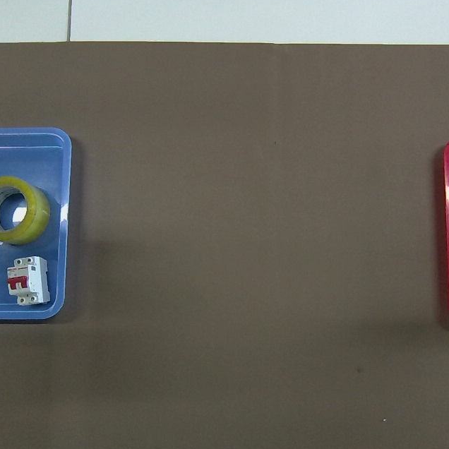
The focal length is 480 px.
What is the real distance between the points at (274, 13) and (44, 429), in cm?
85.1
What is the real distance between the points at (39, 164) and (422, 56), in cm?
72.7
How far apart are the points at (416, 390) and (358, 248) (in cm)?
26.3
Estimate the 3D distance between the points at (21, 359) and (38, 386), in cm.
5.8
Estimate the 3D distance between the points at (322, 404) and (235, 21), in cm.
71.6
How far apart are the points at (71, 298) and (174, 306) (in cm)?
17.8
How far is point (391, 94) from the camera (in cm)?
88.7
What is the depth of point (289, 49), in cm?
89.5
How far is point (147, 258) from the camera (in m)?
0.855
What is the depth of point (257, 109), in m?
0.884
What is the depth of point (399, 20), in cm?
91.2
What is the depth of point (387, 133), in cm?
88.1
